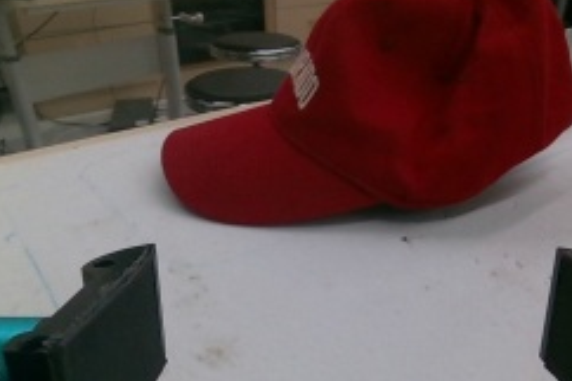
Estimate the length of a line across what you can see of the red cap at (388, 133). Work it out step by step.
True span ≈ 13.5 cm
Endpoints: (314, 23), (439, 208)
Span in pixels = √((439 - 314)² + (208 - 23)²) = 223 px
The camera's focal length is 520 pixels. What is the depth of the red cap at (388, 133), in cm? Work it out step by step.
Distance from the camera = focal length × true span / span in pixels = 520 × 13.5 / 223 = 31.5 cm
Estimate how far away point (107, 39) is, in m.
1.904
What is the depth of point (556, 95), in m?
0.299
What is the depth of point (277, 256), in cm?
27.0
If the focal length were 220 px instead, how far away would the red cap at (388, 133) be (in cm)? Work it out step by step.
Distance from the camera = focal length × true span / span in pixels = 220 × 13.5 / 223 = 13.3 cm
